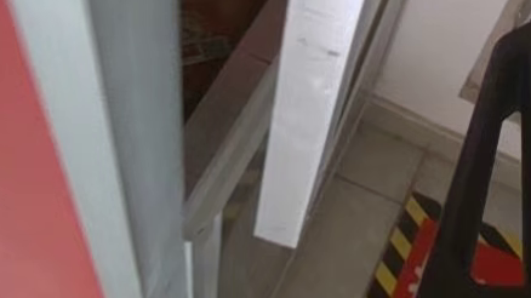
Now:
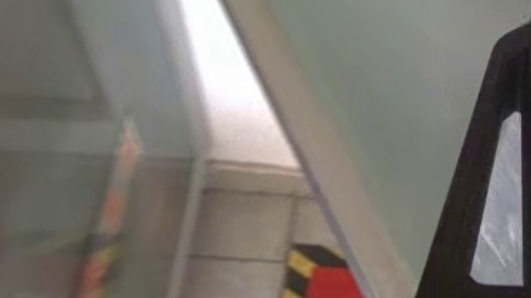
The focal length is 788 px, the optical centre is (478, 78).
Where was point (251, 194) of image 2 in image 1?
[389, 136]
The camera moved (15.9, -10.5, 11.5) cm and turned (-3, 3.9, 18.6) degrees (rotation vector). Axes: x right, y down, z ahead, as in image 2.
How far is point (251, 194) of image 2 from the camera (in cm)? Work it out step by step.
Match in image 1: (389, 136)
Lens distortion: small
Corrected for the turn = (389, 136) rotated by (3, -3.9, -18.6) degrees = (352, 130)
Disparity in x = 352 − 251 = 101 px
Pixels from centre = 352 − 478 = -126 px
Depth = (focal length × move right − pixels from centre × move ahead) / disparity = (788 × 15.9 − (-126) × 11.5) / 101 = (12529.2 − (-1449)) / 101 = 13978.2 / 101 = 138.4 cm
